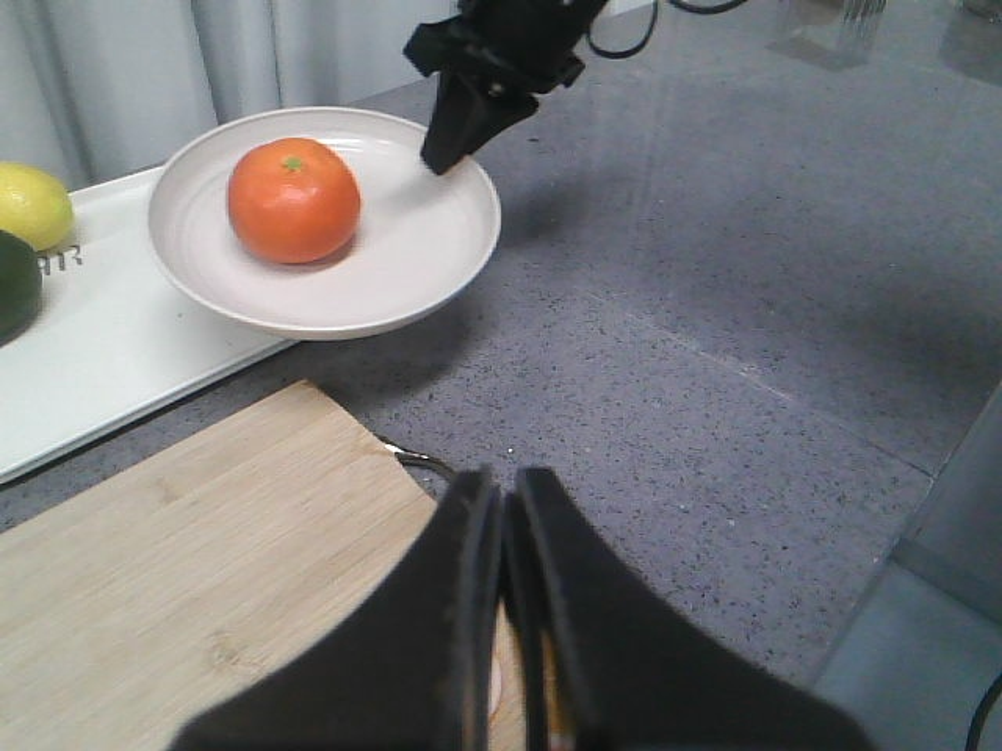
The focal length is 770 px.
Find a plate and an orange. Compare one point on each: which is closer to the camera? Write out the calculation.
Plate: pixel (426, 235), depth ~ 47.2 cm
Orange: pixel (293, 199), depth ~ 41.0 cm
Compare the depths: 41.0 < 47.2
Closer to the camera: orange
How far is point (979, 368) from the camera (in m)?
0.499
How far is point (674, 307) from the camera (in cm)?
53.8
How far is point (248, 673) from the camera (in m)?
0.309
